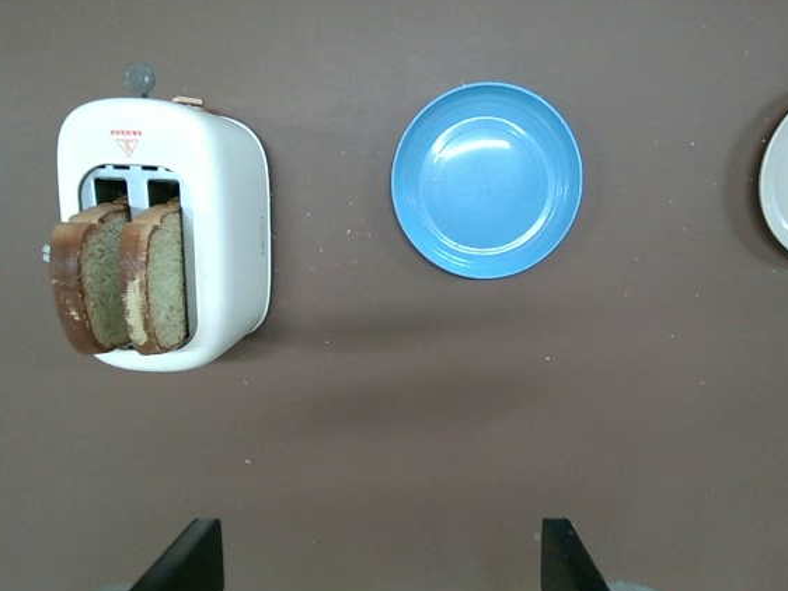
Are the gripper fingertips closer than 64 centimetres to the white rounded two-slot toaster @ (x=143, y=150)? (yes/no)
yes
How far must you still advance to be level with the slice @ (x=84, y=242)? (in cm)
21.8
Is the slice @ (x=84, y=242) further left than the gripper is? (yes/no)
yes
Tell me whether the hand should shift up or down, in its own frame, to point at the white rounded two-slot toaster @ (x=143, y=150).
up
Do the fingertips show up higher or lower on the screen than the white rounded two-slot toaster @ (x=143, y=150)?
lower
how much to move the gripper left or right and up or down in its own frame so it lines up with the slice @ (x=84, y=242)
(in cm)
left: 22.1, up: 10.1
